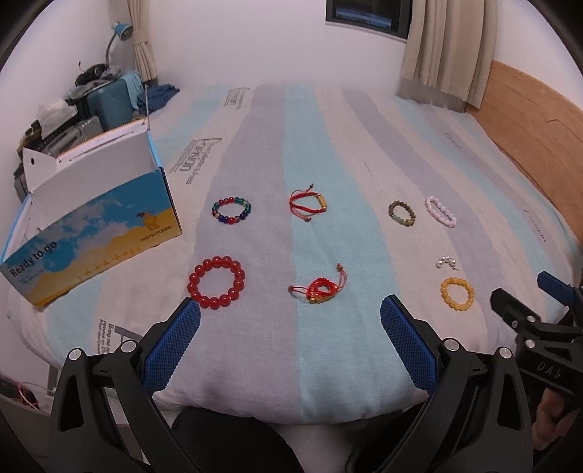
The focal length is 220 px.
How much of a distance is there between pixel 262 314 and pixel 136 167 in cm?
42.2

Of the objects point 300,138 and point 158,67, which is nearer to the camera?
point 300,138

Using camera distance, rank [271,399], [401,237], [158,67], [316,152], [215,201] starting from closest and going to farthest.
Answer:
[271,399], [401,237], [215,201], [316,152], [158,67]

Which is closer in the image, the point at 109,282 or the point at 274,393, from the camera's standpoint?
the point at 274,393

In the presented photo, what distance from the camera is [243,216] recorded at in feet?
1.143

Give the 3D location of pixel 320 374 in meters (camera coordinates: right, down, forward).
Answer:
(0.034, 0.148, 0.210)

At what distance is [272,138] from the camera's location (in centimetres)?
59.6

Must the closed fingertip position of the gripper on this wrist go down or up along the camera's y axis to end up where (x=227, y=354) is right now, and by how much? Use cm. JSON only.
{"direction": "down", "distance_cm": 9.4}

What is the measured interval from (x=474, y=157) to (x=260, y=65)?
1169 millimetres

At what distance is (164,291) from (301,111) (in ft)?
2.657

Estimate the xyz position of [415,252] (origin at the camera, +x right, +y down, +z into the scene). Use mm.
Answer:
(205, 21, 323)

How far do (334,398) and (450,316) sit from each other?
202 mm

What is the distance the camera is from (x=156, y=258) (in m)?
0.292

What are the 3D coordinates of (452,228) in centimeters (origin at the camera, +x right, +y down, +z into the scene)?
(33.0, -2.2, 36.7)

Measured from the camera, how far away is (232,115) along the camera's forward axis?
0.754 m

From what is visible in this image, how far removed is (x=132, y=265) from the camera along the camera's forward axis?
27.8 cm

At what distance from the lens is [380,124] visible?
0.753 m

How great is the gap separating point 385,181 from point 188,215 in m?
0.410

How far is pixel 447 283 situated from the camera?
28.4 centimetres

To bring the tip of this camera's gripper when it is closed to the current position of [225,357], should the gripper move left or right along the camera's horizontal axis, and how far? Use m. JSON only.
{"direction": "left", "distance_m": 0.070}

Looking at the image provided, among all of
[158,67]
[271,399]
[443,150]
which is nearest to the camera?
[271,399]

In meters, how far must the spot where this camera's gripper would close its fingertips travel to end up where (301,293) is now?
0.147

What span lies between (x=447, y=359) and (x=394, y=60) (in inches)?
58.61

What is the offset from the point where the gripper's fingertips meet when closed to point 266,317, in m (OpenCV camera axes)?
(-0.026, 0.057, 0.121)

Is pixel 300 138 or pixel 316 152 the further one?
pixel 300 138

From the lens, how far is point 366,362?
8.56 inches

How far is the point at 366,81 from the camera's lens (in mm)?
1026
